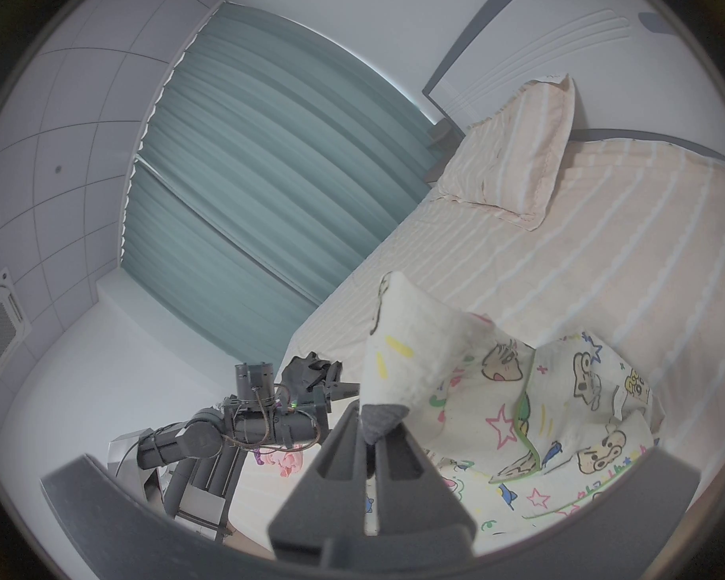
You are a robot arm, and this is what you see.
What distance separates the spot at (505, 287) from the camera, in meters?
0.356 m.
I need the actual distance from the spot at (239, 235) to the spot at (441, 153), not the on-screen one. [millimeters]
1796 mm.
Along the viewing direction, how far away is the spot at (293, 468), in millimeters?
492 mm.
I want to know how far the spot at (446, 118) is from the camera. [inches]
36.8 in.
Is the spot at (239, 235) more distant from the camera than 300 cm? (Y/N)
N.
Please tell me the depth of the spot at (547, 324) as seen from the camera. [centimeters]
24.6 cm.
